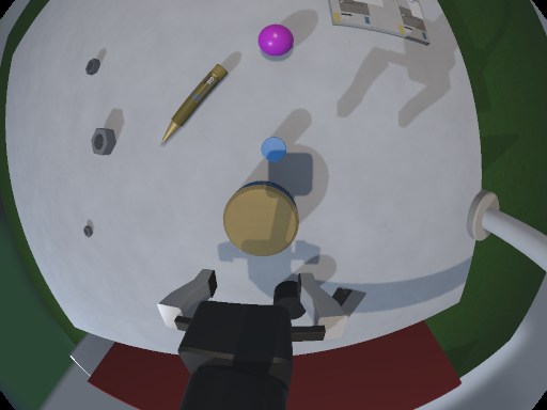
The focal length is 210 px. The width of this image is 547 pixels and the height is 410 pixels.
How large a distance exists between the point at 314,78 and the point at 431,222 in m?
0.26

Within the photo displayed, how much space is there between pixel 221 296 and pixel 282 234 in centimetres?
16.3

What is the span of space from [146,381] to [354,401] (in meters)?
0.66

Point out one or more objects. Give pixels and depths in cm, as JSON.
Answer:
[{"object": "nut", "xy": [108, 141], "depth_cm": 21.9}, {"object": "marker", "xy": [194, 100], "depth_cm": 20.4}, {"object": "card", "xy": [348, 299], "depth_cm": 28.6}, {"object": "cylinder", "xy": [274, 148], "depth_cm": 20.7}, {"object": "ball", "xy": [276, 40], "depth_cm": 16.3}, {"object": "can", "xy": [261, 219], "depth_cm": 21.9}]

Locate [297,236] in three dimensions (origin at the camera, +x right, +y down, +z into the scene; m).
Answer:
(0.031, 0.040, 0.261)

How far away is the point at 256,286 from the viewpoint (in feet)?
0.94

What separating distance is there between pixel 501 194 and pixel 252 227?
6.058 feet

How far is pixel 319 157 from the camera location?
232 mm

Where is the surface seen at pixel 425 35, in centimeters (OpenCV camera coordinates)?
(21.5, -23.9, 16.0)

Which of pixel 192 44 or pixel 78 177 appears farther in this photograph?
pixel 78 177

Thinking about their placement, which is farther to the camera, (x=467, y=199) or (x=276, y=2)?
(x=467, y=199)

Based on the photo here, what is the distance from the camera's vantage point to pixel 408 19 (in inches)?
6.15

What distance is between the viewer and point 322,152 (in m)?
0.23

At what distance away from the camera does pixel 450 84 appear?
0.611ft

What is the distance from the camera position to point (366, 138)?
0.728 ft

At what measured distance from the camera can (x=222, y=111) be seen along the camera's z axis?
0.22m

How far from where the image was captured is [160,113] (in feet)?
0.73
